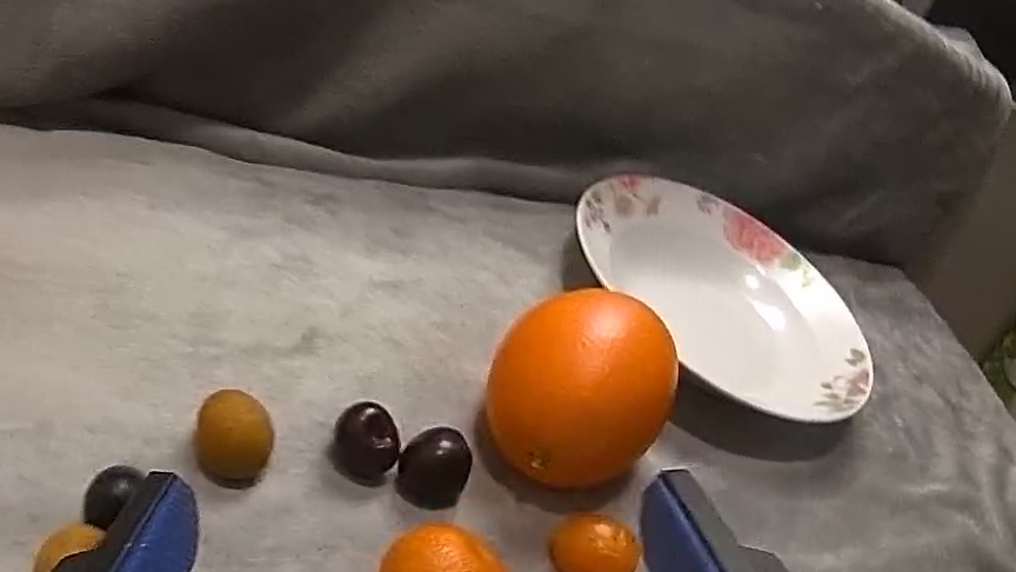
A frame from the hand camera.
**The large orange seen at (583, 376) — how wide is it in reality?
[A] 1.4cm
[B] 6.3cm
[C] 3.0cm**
B

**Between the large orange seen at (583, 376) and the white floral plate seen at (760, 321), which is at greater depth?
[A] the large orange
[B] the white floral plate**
B

